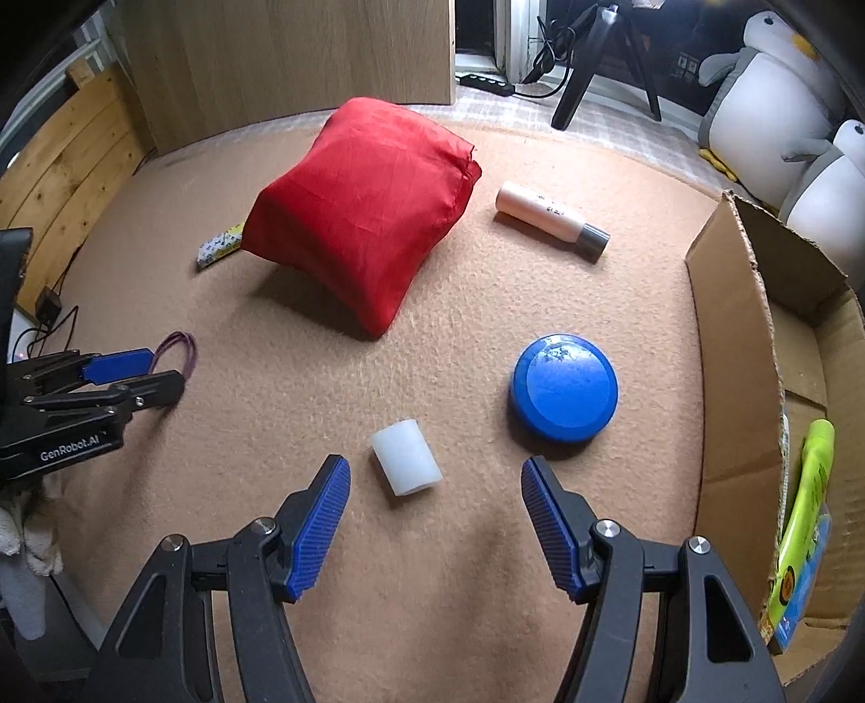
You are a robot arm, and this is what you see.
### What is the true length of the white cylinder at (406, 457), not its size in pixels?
approximately 1.2 inches

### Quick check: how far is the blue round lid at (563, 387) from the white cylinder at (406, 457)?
approximately 2.9 inches

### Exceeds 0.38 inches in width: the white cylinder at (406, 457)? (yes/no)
yes

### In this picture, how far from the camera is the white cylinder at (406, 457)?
approximately 5.2 inches

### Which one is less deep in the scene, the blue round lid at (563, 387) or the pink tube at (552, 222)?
the blue round lid

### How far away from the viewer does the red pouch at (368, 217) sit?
approximately 5.7 inches

